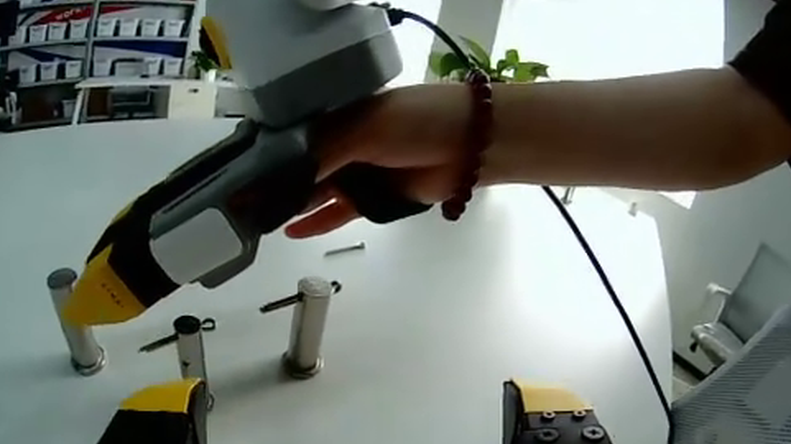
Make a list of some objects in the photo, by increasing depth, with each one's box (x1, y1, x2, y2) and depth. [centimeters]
1. green potted plant: [429, 36, 549, 84], 77.8 cm
2. green potted plant: [191, 49, 220, 81], 281.4 cm
3. white storage bin: [97, 18, 117, 38], 333.0 cm
4. white storage bin: [118, 18, 140, 38], 351.2 cm
5. white storage bin: [140, 18, 163, 38], 371.2 cm
6. white storage bin: [145, 56, 163, 77], 400.3 cm

